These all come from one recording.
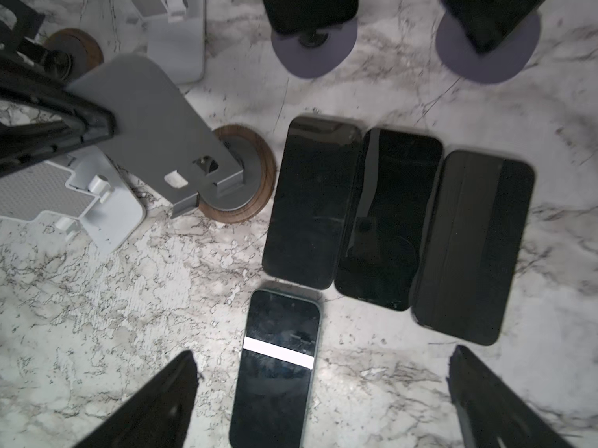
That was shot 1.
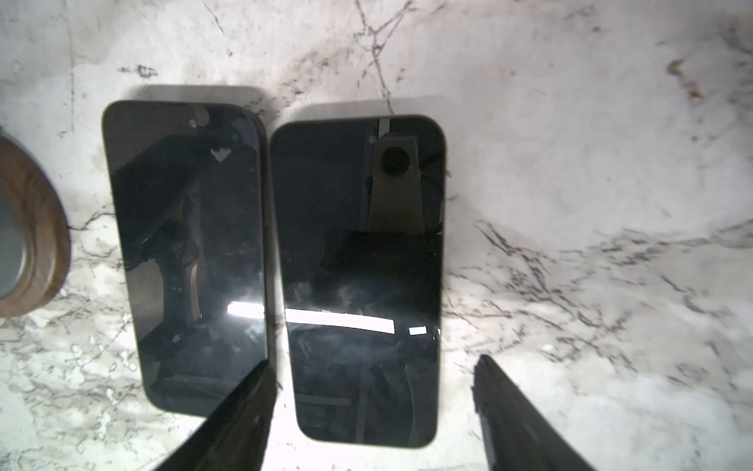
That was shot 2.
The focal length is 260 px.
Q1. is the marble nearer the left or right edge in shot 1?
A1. left

